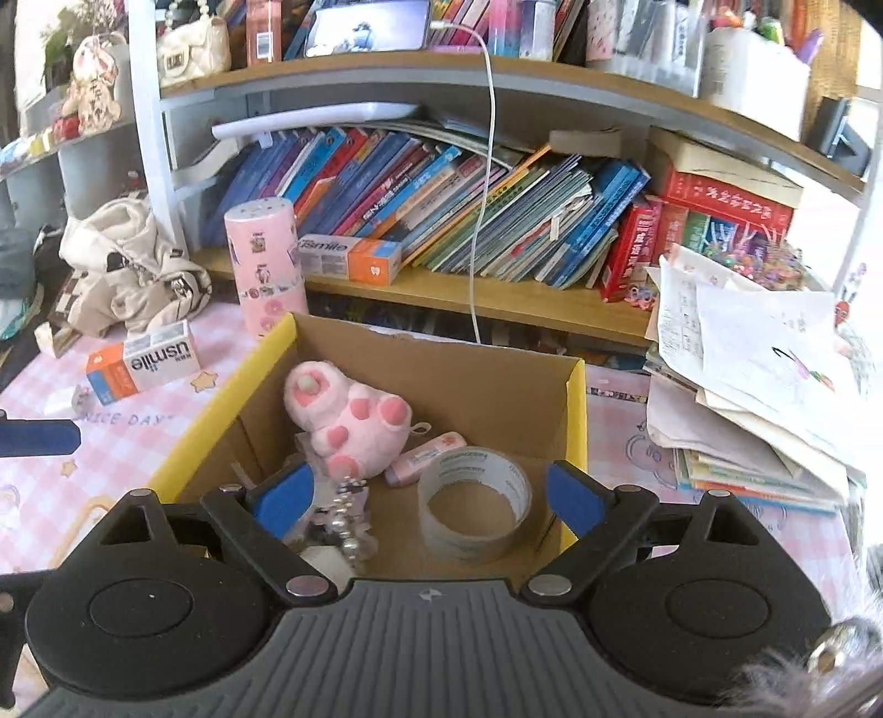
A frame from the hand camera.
Suppose the robot picks up the pink cylinder at (262, 235), then the tape roll. Which way does its hand move between the picks, right or left?
A: right B: left

A

To get the pink cylinder at (262, 235) out of the picture by the longest sideways route, do I slide it right or left?
A: right B: left

A

If the picture loses rows of pixels from its bottom, does the pink plush toy outlast the pink cylinder at (262, 235)?
A: yes B: no

B

When adding a border on one side to centre the toothpaste carton at (136, 365), which side gets the border, left or right?
A: right B: left

B

